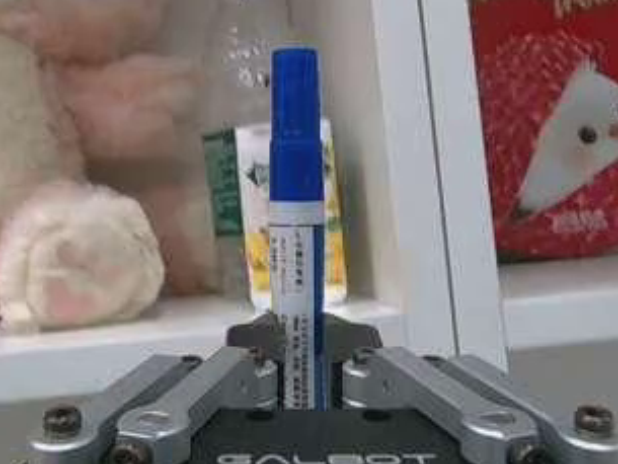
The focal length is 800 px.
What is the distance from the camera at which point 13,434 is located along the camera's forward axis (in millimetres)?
507

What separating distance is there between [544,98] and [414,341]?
23.6cm

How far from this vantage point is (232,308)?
363 millimetres

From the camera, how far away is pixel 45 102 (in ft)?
1.360

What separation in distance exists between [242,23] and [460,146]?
0.495ft

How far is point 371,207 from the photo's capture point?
1.075 feet

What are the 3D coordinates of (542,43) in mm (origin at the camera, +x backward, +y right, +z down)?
(-477, 140, -114)

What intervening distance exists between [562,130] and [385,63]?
0.707 feet

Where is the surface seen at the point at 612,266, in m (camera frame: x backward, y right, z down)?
(-0.421, 0.156, 0.017)

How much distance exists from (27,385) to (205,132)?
17.3cm

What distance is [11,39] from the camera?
411 millimetres

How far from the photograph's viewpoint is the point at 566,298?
0.310 m

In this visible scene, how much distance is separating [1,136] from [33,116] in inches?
0.87

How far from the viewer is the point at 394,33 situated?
0.300m

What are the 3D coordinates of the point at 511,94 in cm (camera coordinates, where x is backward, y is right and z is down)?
(-47.4, 12.0, -8.3)

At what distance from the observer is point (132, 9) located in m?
0.458

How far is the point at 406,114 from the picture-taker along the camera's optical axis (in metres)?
0.300

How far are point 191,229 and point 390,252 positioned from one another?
166 millimetres
